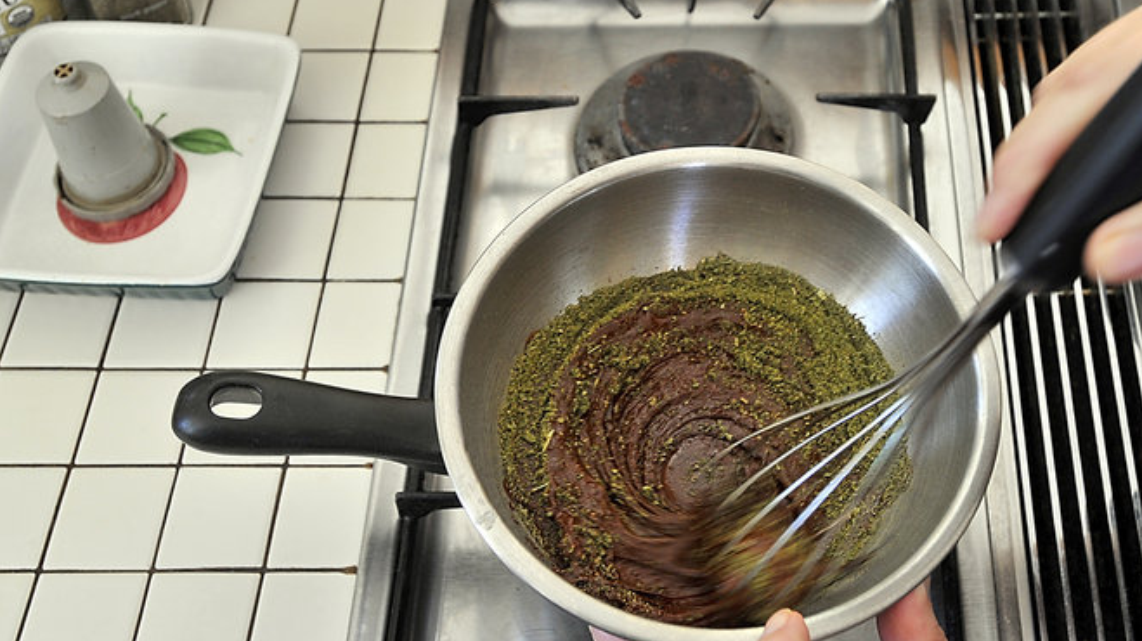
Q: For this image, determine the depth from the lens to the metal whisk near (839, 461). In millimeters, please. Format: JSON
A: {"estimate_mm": 577}
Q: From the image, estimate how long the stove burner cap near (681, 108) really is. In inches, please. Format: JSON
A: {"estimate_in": 3.7}
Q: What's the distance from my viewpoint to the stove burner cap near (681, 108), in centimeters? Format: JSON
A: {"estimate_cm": 67.8}
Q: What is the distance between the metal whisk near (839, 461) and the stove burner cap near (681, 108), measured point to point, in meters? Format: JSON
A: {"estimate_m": 0.184}
